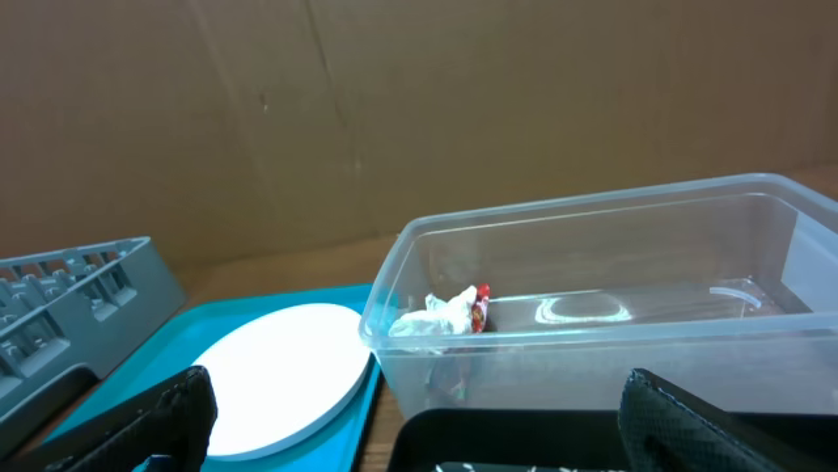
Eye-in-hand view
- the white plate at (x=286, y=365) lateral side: left
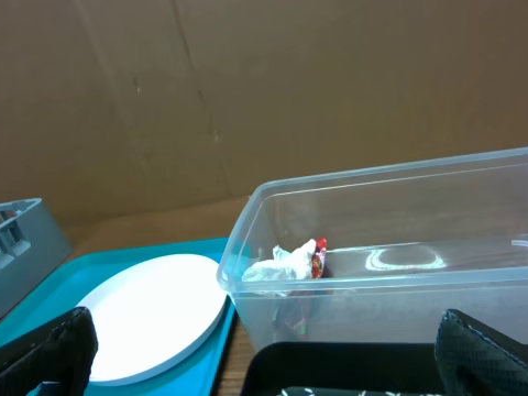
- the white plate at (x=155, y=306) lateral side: left
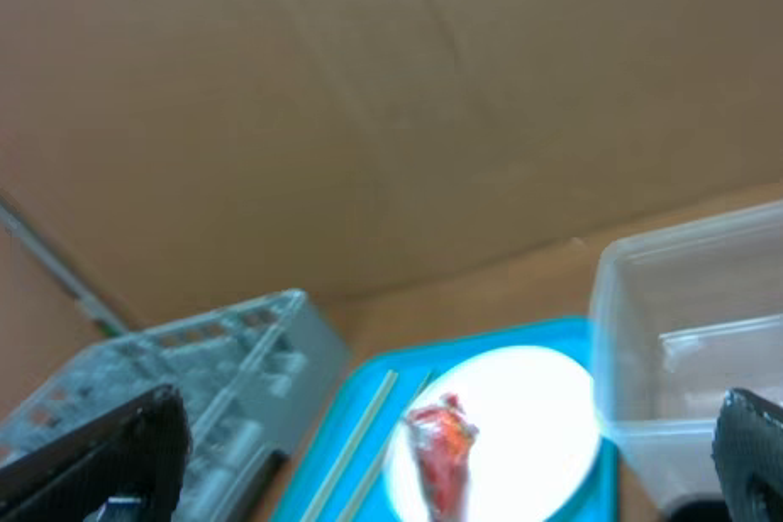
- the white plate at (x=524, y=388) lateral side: right
